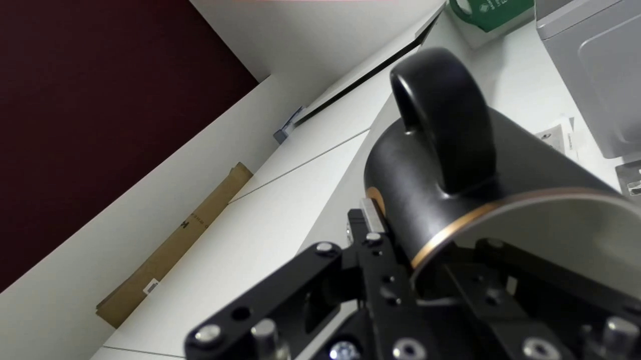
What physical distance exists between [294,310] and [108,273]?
48.79 inches

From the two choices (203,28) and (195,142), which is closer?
(195,142)

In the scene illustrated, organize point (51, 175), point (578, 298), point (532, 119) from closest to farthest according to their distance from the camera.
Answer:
point (578, 298) → point (532, 119) → point (51, 175)

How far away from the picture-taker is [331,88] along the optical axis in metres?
1.629

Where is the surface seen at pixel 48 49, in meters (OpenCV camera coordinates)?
(-0.971, -0.472, 1.297)

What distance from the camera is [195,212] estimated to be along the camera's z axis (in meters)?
1.256

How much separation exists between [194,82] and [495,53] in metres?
1.240

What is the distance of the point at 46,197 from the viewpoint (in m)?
1.178

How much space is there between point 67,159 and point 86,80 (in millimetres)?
315

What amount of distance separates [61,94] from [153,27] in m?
0.514

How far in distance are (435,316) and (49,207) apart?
1.413 metres

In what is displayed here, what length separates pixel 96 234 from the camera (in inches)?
44.79

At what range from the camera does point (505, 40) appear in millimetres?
1300

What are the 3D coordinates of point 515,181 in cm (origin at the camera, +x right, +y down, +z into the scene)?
(6.2, 0.0, 11.4)

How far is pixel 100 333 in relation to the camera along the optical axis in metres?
1.069

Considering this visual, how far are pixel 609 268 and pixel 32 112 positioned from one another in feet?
5.056

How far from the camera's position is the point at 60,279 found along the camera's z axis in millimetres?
1055

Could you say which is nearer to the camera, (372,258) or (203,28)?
(372,258)

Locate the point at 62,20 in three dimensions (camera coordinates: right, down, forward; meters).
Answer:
(-0.964, -0.600, 1.355)

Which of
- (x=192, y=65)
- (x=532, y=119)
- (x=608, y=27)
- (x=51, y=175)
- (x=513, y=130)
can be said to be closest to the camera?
(x=513, y=130)

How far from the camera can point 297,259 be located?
0.116 m

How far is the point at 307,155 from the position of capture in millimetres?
1001
